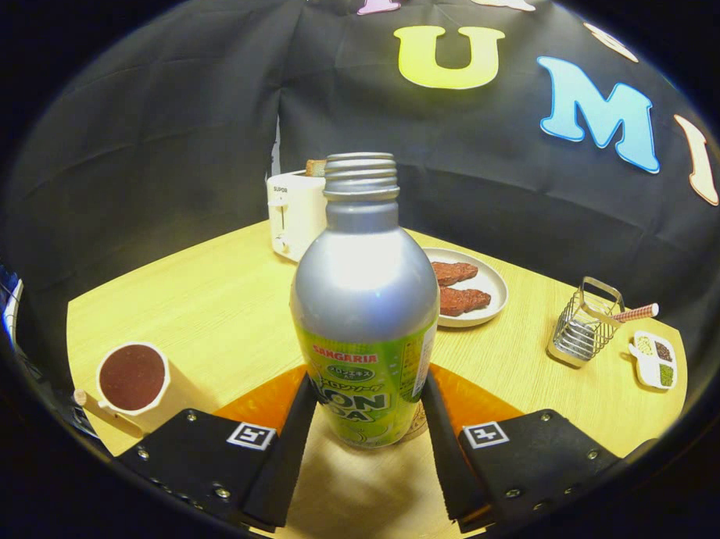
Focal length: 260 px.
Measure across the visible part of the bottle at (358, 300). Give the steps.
Real size ≈ 5.5 cm
Edges: (294, 318), (435, 279)
Size in the image = √((435 - 294)² + (318 - 279)²) = 146 px
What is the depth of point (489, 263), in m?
0.46
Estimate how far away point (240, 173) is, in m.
0.81
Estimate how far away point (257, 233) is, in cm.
56.9
